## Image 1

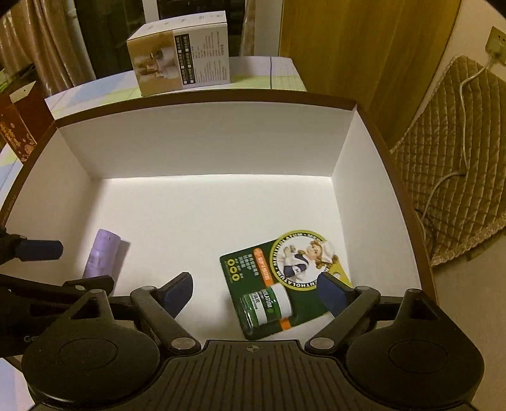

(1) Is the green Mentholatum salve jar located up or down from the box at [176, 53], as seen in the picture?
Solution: down
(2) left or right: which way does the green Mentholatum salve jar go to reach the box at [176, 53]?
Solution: left
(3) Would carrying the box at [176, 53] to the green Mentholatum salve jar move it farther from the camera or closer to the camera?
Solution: closer
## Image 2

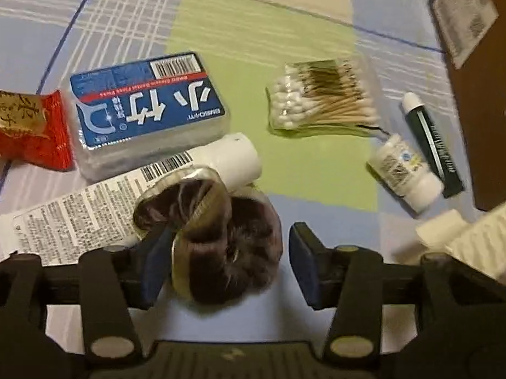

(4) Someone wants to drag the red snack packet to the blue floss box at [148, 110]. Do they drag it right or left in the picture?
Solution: right
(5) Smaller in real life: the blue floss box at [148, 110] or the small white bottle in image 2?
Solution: small white bottle
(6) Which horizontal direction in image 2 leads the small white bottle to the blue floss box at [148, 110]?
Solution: left
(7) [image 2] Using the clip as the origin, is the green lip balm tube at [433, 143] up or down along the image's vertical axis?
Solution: up
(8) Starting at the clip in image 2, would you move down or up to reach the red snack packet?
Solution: up
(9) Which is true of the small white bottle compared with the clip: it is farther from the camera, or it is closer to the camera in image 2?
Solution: farther
